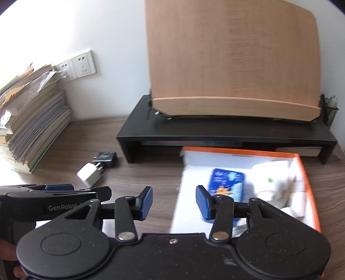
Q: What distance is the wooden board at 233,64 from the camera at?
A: ~25.7 centimetres
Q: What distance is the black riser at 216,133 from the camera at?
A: ~27.3 centimetres
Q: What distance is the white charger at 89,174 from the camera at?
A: ~29.6 centimetres
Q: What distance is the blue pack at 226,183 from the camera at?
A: ~24.0 centimetres
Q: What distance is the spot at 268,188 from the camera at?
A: ~18.9 centimetres
